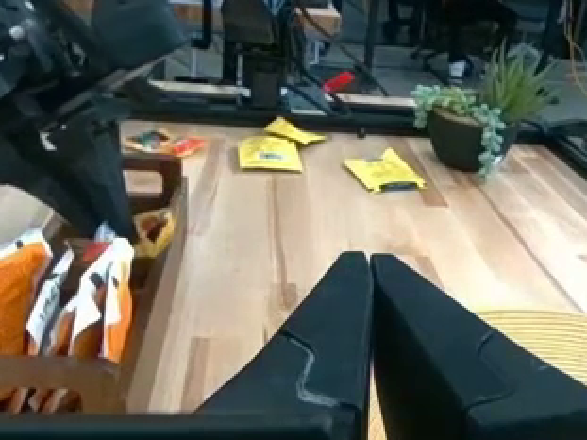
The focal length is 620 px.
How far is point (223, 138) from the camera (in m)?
0.701
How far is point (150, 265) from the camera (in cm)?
36.1
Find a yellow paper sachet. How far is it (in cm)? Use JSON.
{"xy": [268, 153], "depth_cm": 65.3}
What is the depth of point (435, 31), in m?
4.504
